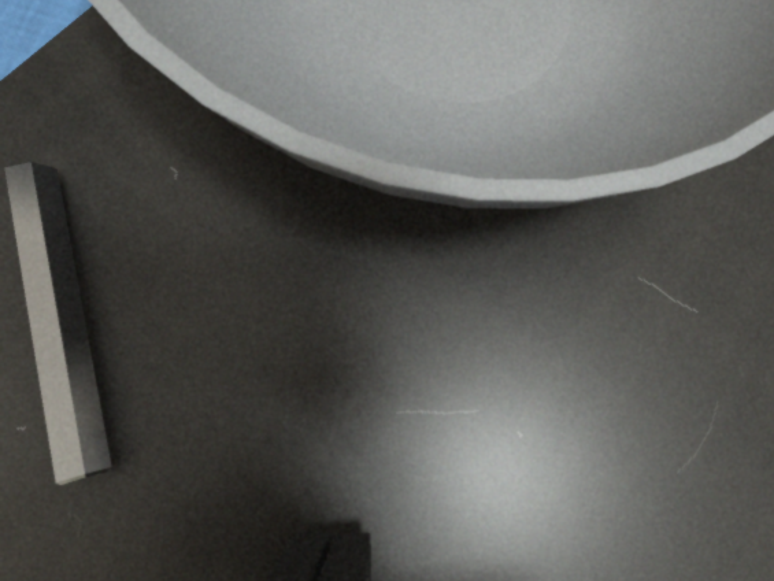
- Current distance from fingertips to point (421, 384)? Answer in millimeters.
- About 37 mm from point (421, 384).
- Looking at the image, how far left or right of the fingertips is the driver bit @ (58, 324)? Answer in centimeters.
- It comes to 5.2 cm to the left.
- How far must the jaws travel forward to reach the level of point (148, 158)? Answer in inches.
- It's 1.0 in.
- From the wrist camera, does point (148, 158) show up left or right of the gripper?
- Should be left.
